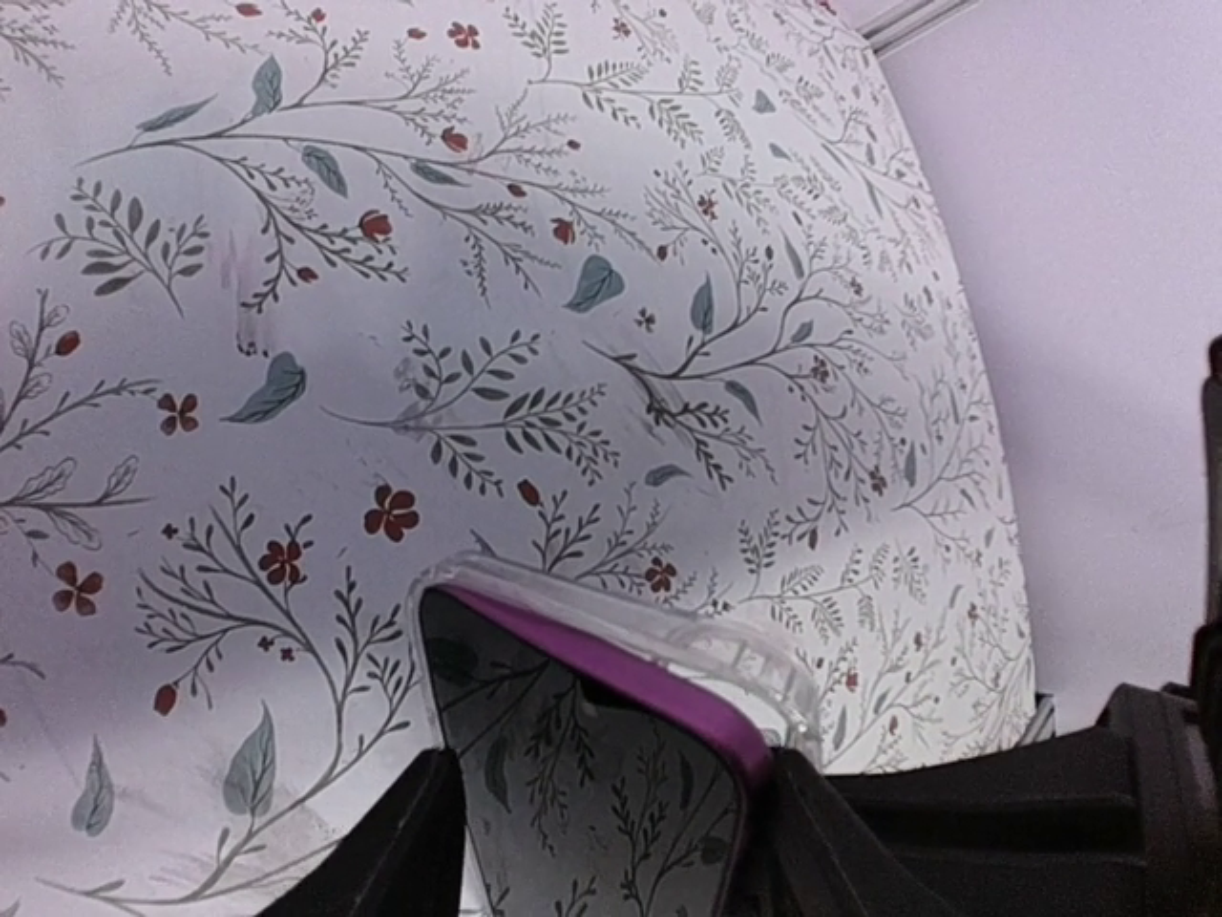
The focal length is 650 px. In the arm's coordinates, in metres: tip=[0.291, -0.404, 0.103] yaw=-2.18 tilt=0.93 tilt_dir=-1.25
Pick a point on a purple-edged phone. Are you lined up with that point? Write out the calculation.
Purple-edged phone: at (613, 774)
Spot straight below the gripper: (607, 781)
Offset right in the image ≈ -0.005 m
Offset up in the image ≈ 0.004 m
Image right, in the arm's axes = (cos(yaw), sin(yaw)) = (cos(-2.18), sin(-2.18)) = (-0.572, -0.820)
Image up, in the arm's axes = (-sin(yaw), cos(yaw)) = (0.820, -0.572)
Move = offset right * image right + offset up * image up = -0.005 * (-0.572, -0.820) + 0.004 * (0.820, -0.572) = (0.006, 0.002) m
Target = tip + move = (0.291, -0.404) + (0.006, 0.002) = (0.297, -0.402) m
Distance to move = sqrt(0.006^2 + 0.002^2) = 0.006 m
Lined up (within 0.02 m)? 0.006 < 0.02, so yes
